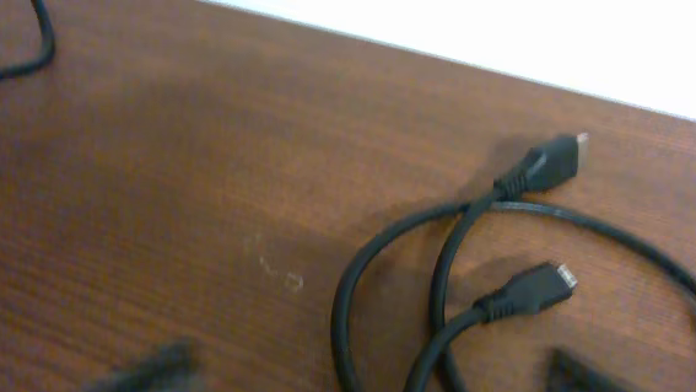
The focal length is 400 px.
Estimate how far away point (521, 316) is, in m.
0.16
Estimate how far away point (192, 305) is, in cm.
15.6
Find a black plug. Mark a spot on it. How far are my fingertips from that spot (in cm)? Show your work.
Where the fingertips would meet: pixel (373, 363), depth ≈ 9.5 cm
Black plug: pixel (540, 286), depth ≈ 16.2 cm
Ahead = object depth - fingertip depth = 16.2 - 9.5 = 6.7 cm
Right of the fingertips ≈ 6.8 cm
Down from the fingertips ≈ -0.7 cm
Total distance = √(ahead² + right² + down²) = √(6.7² + 6.8² + (-0.7)²) = 9.6 cm
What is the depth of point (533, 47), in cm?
22.7
